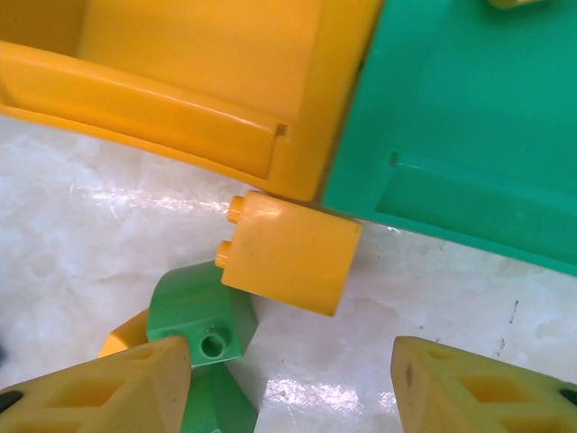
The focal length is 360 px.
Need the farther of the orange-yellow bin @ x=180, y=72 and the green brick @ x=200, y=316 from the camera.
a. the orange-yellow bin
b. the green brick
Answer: a
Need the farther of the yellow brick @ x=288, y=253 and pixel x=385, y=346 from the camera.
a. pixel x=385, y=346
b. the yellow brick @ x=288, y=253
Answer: a
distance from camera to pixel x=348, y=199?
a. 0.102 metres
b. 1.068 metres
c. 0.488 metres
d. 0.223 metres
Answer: a
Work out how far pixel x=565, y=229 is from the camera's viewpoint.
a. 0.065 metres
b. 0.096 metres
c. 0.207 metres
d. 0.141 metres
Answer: b
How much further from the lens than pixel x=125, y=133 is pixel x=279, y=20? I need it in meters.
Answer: 0.024 metres
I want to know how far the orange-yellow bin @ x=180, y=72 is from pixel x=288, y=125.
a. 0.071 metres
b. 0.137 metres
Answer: a
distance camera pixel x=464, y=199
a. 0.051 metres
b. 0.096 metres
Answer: b
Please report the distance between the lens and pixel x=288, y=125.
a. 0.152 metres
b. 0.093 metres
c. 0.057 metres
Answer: b
